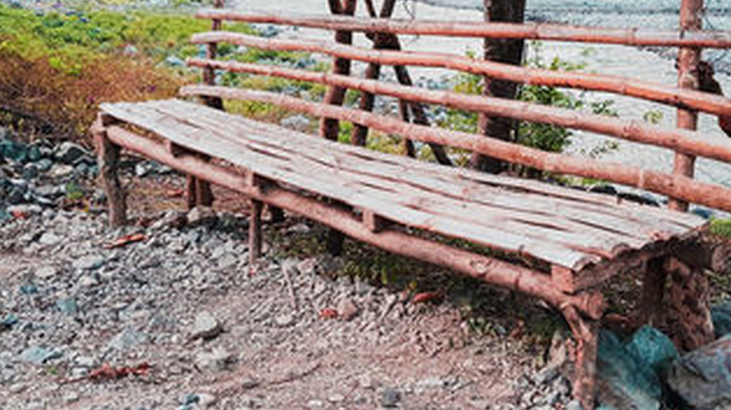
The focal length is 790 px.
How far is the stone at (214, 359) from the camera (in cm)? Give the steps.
Edge pixels: (195, 366), (233, 354)
Physical span ≈ 16.5 cm
Span in the image = √((233 - 195)² + (366 - 354)²) = 40 px
Distance = focal length × physical span / span in the image = 790 × 16.5 / 40 = 325.9 cm
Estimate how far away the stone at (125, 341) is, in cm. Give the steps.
Edge pixels: (109, 343), (147, 338)
Physical span ≈ 17.1 cm
Span in the image = √((147 - 109)² + (343 - 338)²) = 38 px
Distance = focal length × physical span / span in the image = 790 × 17.1 / 38 = 355.5 cm
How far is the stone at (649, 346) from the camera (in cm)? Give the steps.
Edge pixels: (634, 332), (668, 365)
Physical span ≈ 18.3 cm
Span in the image = √((668 - 634)² + (365 - 332)²) = 47 px
Distance = focal length × physical span / span in the image = 790 × 18.3 / 47 = 307.6 cm
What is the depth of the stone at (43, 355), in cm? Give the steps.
Edge pixels: (19, 355), (61, 355)
Physical span ≈ 17.9 cm
Span in the image = 61 - 19 = 42 px
Distance = focal length × physical span / span in the image = 790 × 17.9 / 42 = 336.7 cm
